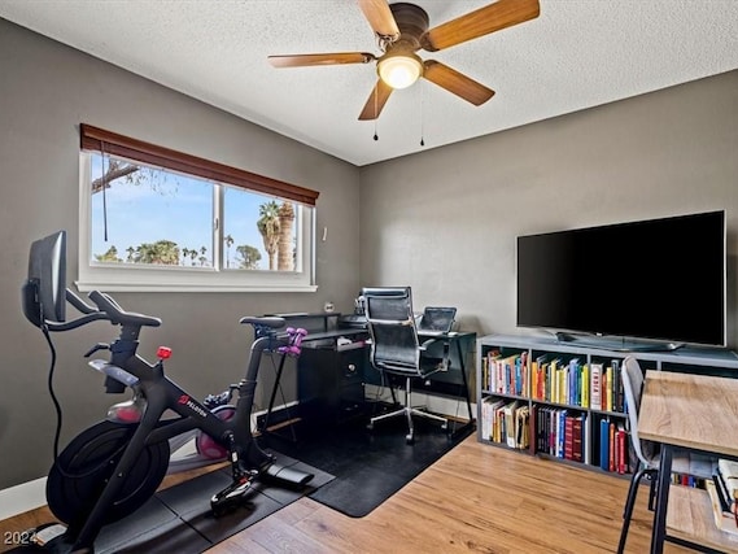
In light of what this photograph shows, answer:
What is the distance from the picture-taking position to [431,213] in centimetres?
360

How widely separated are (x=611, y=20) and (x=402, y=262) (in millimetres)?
2394

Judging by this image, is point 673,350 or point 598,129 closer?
point 673,350

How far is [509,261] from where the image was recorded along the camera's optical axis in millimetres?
3129

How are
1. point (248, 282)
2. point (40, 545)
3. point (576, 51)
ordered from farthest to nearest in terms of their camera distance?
point (248, 282), point (576, 51), point (40, 545)

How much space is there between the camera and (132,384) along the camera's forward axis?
1732 millimetres

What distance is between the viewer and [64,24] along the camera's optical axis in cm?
197

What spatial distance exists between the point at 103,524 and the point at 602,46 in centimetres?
329

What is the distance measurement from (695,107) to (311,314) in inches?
123

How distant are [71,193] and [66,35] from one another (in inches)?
32.0

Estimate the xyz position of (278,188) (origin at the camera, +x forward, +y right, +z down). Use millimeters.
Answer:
(3211, -744, -728)

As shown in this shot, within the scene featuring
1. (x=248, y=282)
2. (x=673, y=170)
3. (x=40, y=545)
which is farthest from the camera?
(x=248, y=282)

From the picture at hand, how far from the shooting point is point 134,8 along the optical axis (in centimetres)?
184

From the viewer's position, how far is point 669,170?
245 centimetres

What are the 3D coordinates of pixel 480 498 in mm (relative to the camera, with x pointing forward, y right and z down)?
(2034, 595, 1178)

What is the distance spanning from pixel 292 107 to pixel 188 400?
206 cm

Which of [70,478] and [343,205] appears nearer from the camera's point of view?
[70,478]

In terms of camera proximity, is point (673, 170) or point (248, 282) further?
point (248, 282)

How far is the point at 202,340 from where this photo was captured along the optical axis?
2.71m

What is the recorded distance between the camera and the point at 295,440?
2.81 meters

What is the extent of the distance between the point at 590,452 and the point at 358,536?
1.53 meters

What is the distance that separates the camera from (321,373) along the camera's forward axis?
3.11 meters

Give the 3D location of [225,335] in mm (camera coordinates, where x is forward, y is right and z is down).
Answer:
(2845, -1044, 425)
